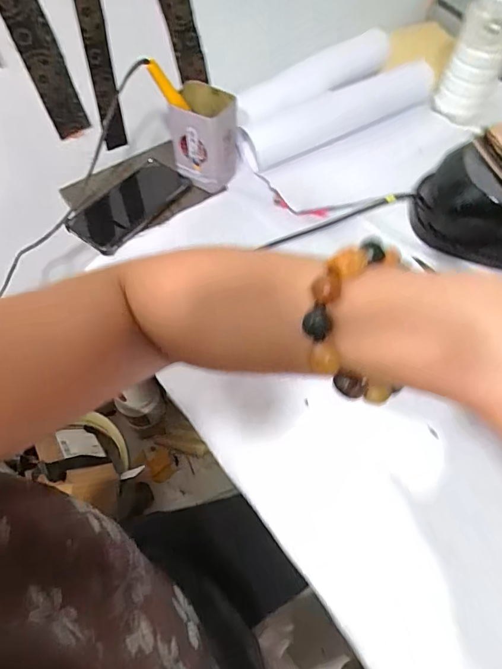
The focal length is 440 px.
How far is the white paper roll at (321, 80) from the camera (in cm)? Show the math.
Edges: (238, 108), (389, 44)
Actual size ~ 25.2 cm
Apparent size = sqrt((389 - 238)**2 + (108 - 44)**2) = 164 px
Depth = focal length * actual size / apparent size = 440 * 25.2 / 164 = 67.6 cm
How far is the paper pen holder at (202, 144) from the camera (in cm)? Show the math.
Edges: (201, 82), (201, 189)
Actual size ~ 14.1 cm
Apparent size = 189 - 82 = 107 px
Depth = focal length * actual size / apparent size = 440 * 14.1 / 107 = 58.0 cm
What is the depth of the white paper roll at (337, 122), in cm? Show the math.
Edges: (250, 150), (433, 77)
Actual size ~ 29.8 cm
Apparent size = sqrt((433 - 250)**2 + (150 - 77)**2) = 197 px
Depth = focal length * actual size / apparent size = 440 * 29.8 / 197 = 66.6 cm
